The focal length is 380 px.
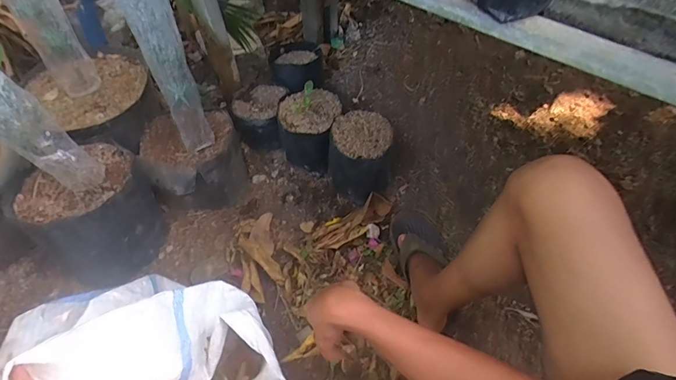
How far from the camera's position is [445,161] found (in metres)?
0.972

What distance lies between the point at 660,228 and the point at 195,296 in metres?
0.939

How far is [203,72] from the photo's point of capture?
1143mm

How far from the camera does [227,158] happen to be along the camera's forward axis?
0.834 m

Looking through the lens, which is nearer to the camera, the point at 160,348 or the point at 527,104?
the point at 160,348

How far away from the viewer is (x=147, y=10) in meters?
0.584

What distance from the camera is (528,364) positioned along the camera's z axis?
0.687m

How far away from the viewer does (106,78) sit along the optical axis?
87.5cm

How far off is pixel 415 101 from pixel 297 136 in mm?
425

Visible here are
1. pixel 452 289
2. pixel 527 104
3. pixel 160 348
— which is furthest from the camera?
pixel 527 104

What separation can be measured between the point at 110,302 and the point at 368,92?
850mm

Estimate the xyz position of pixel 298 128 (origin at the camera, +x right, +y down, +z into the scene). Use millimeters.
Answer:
(-89, -140, 851)

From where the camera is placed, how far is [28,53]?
87.6 centimetres

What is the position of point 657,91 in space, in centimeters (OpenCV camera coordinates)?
(27.2, -8.4, 32.0)

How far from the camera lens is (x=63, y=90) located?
828 millimetres

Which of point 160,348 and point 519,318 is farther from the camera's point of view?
point 519,318

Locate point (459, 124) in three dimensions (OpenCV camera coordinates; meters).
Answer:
(0.332, -0.179, 1.031)

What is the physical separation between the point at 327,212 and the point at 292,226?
0.296 ft

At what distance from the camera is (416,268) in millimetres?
724

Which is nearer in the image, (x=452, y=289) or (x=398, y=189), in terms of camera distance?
(x=452, y=289)

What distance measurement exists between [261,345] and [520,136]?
84.6cm

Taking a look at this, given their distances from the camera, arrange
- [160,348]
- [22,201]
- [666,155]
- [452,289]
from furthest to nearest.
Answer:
[666,155] > [22,201] > [452,289] > [160,348]

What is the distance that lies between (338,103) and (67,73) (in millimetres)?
583
